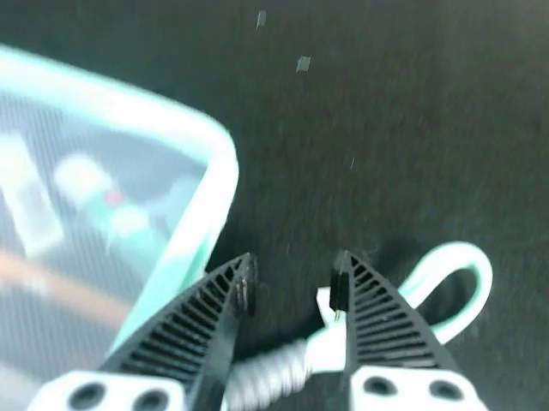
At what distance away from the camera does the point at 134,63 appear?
248 millimetres

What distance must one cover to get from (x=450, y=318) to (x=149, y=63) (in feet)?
0.75

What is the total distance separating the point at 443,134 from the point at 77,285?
0.764ft

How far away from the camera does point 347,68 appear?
0.904 ft

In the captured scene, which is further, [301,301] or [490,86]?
[490,86]

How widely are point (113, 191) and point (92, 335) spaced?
0.239ft

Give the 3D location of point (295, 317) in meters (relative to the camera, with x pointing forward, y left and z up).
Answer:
(0.185, -0.011, -0.056)

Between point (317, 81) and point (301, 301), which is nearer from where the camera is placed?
point (301, 301)

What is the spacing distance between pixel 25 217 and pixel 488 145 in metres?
0.28

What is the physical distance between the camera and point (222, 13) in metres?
0.28

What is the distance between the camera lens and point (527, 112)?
0.920 feet

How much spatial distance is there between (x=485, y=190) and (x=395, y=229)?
0.230ft

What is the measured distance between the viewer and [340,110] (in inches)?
10.00

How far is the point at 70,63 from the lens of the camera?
0.24 meters

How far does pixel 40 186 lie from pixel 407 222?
19.7cm

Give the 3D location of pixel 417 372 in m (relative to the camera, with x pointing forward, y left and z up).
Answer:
(0.079, -0.029, -0.035)

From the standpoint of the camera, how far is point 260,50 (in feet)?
0.89

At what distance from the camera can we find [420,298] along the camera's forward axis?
0.610 feet

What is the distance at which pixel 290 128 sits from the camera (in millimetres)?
240

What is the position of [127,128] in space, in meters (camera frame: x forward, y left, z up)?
(0.222, 0.083, 0.041)
